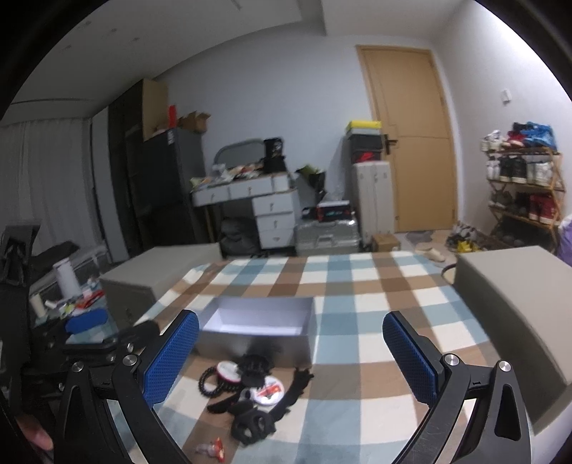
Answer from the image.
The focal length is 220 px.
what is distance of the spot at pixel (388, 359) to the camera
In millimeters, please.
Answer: 256 millimeters
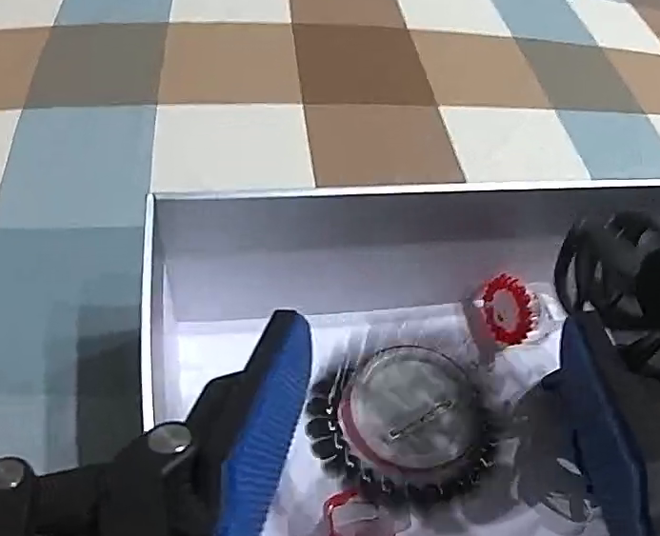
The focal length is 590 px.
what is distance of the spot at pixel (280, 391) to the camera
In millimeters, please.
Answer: 100 millimeters
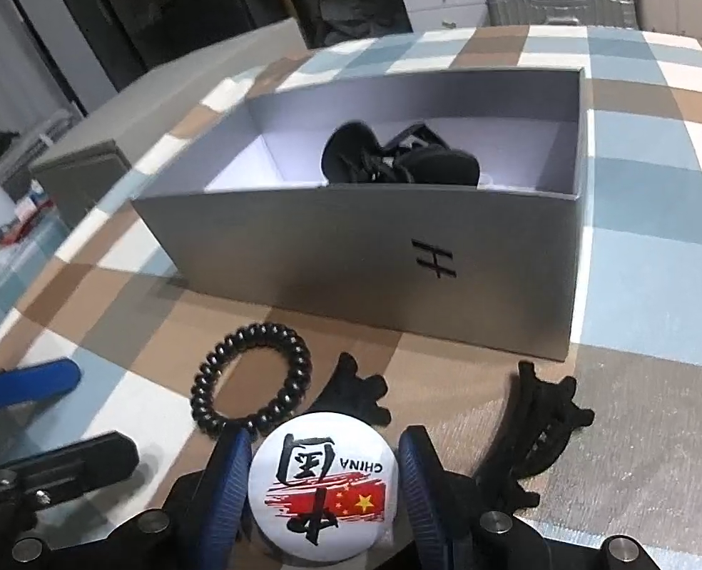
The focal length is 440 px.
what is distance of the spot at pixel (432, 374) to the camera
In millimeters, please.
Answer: 144 millimeters
